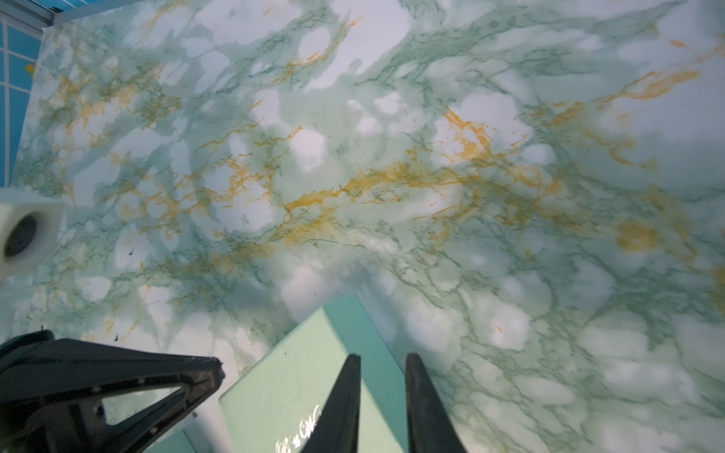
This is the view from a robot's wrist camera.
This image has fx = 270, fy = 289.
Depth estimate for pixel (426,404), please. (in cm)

~6.4cm

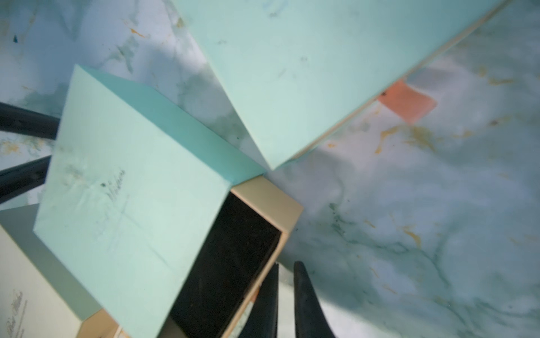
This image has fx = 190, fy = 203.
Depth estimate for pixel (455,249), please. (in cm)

~8.2cm

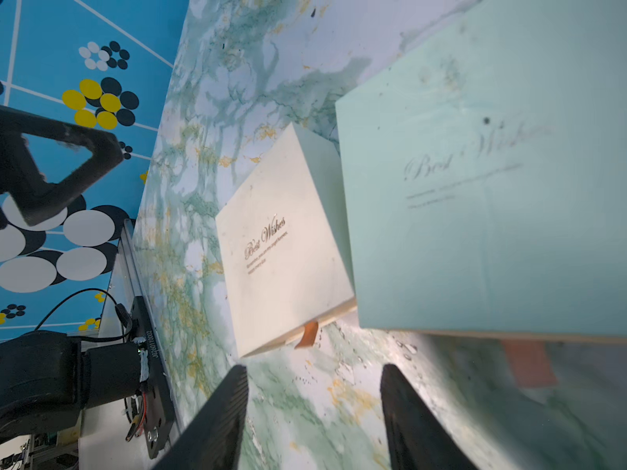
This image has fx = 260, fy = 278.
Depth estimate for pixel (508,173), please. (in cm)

~7.4cm

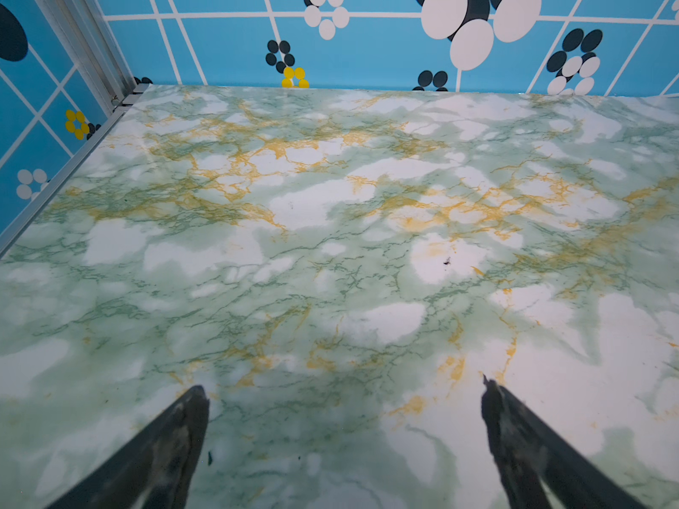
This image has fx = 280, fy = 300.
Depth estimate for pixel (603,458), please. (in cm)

~15.0cm

